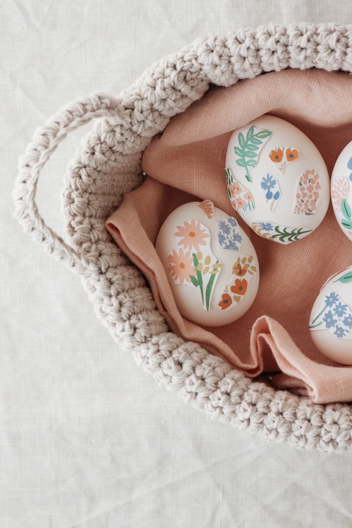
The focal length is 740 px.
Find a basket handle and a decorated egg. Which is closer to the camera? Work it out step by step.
Basket handle: pixel (41, 157), depth ≈ 29.2 cm
Decorated egg: pixel (276, 179), depth ≈ 33.3 cm
Depths: 29.2 < 33.3
Answer: basket handle
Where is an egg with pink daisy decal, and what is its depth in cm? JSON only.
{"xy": [208, 264], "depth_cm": 33.6}
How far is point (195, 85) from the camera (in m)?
0.323
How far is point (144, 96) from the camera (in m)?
0.317
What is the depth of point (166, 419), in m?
0.402
